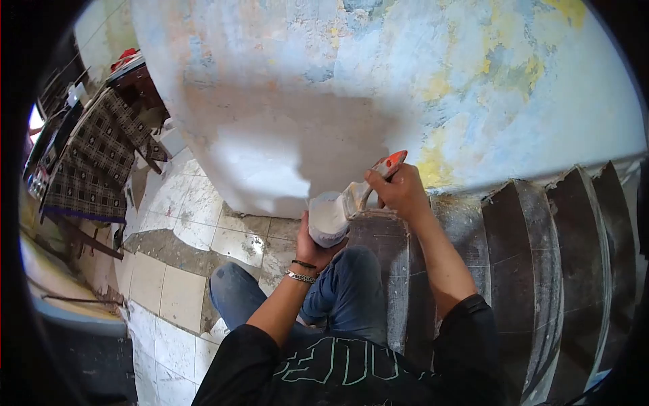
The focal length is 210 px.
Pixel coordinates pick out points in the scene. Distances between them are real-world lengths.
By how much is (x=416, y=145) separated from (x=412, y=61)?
23.4 cm

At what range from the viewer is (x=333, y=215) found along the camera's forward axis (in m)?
0.43

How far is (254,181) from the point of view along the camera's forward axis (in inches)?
29.61

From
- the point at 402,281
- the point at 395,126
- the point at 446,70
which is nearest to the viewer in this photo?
the point at 446,70

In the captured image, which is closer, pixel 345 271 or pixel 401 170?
pixel 401 170

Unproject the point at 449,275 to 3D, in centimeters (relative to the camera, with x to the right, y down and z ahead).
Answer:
(18.7, 11.5, 28.9)

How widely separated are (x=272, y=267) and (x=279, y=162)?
0.54 m

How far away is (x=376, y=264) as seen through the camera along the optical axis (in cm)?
52.8

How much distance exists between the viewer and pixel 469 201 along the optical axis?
2.244ft

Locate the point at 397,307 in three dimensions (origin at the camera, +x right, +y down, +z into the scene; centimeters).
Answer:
(22.7, 38.0, 67.7)

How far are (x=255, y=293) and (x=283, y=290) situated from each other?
159 mm

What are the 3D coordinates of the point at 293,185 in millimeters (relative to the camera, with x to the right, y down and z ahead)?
(-154, -71, 747)

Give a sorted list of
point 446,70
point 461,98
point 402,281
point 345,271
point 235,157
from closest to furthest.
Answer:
point 446,70 < point 461,98 < point 345,271 < point 235,157 < point 402,281

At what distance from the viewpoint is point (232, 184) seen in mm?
780

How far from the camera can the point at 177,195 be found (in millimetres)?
1047

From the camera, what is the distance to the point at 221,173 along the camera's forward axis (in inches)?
27.86

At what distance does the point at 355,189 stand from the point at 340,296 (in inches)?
12.81

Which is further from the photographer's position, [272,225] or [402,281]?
[272,225]

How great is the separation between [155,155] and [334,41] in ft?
4.67

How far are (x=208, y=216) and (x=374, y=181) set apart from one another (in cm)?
104.5

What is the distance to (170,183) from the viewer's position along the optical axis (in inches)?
42.80

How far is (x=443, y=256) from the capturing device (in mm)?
295

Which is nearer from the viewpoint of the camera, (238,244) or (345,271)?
(345,271)
